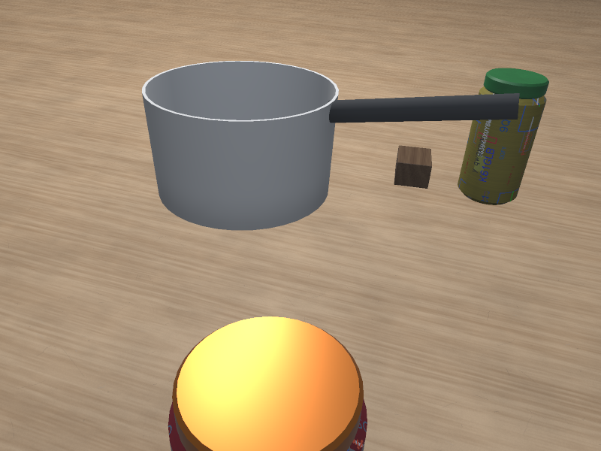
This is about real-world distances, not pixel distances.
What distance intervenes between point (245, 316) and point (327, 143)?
0.20m

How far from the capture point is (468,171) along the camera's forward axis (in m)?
0.55

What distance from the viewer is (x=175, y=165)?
0.47 meters

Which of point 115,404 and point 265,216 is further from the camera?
point 265,216

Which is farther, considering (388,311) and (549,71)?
(549,71)

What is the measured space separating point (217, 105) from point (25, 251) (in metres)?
0.28

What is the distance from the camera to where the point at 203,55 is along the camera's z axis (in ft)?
3.47

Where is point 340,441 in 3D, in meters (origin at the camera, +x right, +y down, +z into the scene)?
(0.015, 0.083, 0.190)

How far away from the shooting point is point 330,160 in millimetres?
530

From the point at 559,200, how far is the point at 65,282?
52.4 centimetres

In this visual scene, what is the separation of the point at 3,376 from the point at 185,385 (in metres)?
0.20

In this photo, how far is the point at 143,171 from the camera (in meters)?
0.59

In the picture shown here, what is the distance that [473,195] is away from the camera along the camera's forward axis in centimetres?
55.3

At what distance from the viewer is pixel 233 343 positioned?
22.8cm

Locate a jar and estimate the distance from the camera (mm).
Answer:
(502, 139), 508 mm

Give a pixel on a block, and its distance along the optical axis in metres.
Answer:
(413, 167), 0.571 metres

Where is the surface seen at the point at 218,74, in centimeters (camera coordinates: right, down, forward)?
(-9.8, -18.1, 59.4)

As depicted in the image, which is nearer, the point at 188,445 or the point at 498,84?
the point at 188,445

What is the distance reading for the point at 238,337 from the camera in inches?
9.12
